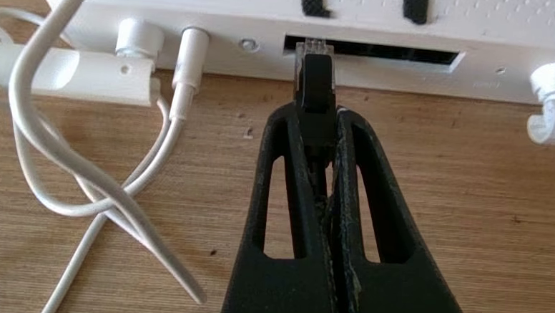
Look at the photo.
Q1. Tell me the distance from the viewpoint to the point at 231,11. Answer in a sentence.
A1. The camera is 13 cm from the point at 231,11.

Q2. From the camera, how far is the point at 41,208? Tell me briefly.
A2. 14 cm.

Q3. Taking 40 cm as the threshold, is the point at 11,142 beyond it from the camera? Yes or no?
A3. No

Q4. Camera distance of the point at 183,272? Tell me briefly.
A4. Around 12 cm.

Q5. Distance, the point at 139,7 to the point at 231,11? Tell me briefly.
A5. Looks like 3 cm.

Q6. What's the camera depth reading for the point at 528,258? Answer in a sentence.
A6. Its depth is about 15 cm.

